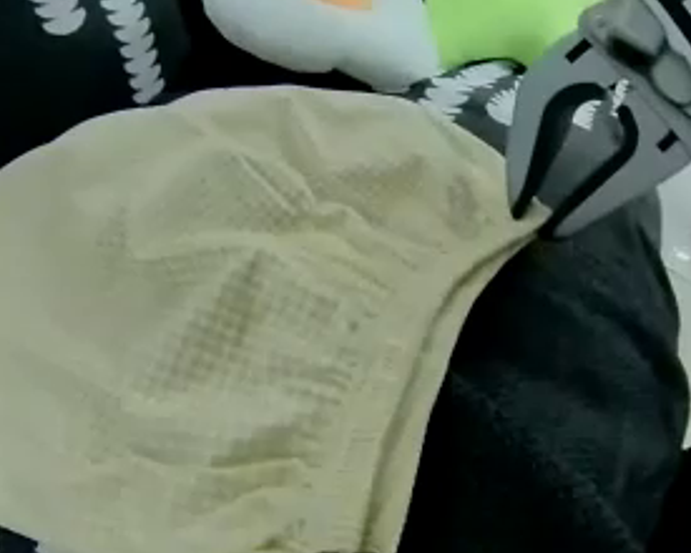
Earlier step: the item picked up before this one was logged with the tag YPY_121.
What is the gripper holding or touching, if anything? The gripper's tips are at the corner of the beige fabric and appear to be pinching it.
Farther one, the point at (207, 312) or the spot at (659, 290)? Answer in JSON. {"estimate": "spot at (659, 290)"}
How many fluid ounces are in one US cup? There are 8 US fluid ounces in one US cup.
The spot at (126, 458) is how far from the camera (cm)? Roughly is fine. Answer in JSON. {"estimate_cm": 13}
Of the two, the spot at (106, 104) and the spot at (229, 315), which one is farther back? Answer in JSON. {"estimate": "spot at (106, 104)"}
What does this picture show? A grey gripper is at the edge of a beige piece of fabric with a gathered band, with black fabric beside it and black-and-white patterned material behind.
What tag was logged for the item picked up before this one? The tag was YPY_121.
